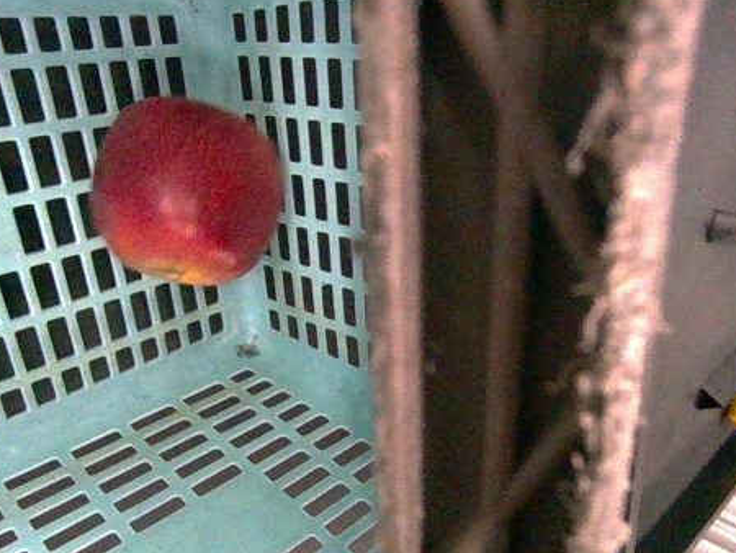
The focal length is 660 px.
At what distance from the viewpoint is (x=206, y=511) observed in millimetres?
278

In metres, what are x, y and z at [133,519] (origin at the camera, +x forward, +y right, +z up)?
(0.275, -0.099, -0.102)

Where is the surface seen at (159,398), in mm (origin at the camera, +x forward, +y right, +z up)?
(344, -108, -64)

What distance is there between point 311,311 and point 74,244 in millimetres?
113

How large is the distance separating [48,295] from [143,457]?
0.085 metres

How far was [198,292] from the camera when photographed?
356 mm

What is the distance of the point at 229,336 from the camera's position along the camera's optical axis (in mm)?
371

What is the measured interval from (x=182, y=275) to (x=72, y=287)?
0.055 metres

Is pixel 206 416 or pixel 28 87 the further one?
pixel 206 416

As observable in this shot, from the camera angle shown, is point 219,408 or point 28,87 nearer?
point 28,87

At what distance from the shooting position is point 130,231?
0.285 metres

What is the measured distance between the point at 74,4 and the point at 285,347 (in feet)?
0.598

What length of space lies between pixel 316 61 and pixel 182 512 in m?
0.199

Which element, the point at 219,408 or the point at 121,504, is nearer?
the point at 121,504

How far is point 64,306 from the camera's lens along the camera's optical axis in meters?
0.309

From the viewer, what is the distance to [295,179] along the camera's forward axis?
0.312 meters

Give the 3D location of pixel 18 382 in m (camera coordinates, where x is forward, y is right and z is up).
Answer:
(0.301, -0.156, -0.048)

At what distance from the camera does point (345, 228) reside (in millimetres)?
301

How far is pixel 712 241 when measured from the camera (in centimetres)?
93.7

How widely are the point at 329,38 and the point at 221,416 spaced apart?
0.187m

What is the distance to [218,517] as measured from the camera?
0.275 meters
